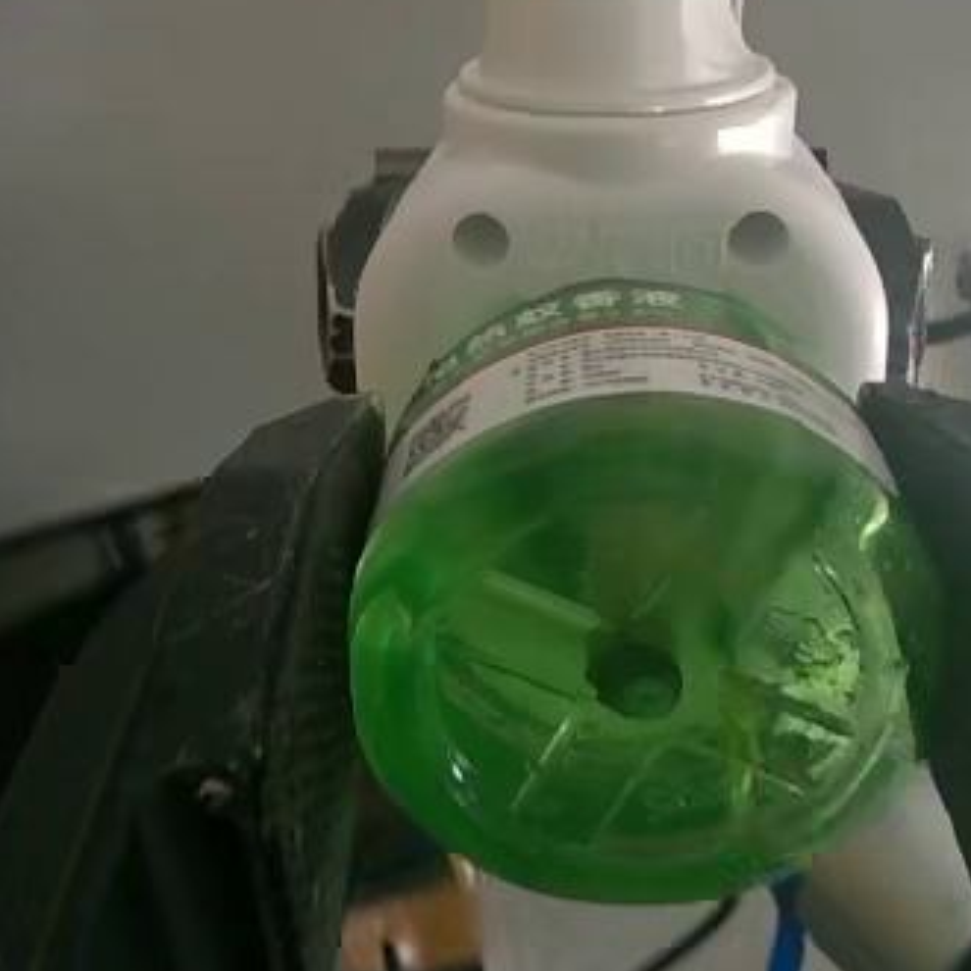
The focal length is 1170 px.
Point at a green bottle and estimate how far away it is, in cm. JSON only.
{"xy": [642, 592], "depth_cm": 7.7}
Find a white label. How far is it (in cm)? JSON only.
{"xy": [598, 363], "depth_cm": 8.1}
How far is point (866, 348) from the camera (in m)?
0.11
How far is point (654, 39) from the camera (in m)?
0.11
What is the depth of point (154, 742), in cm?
6.0
